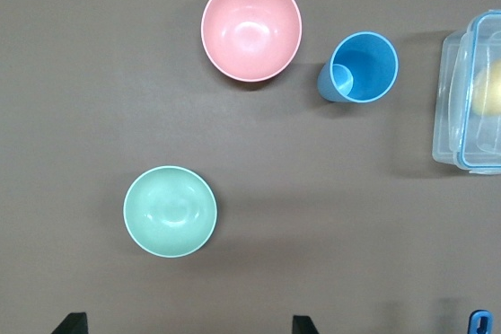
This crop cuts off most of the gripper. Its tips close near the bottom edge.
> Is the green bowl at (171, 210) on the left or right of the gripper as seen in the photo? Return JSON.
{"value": "left"}
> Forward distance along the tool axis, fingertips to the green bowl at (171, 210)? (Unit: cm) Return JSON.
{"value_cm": 38.5}
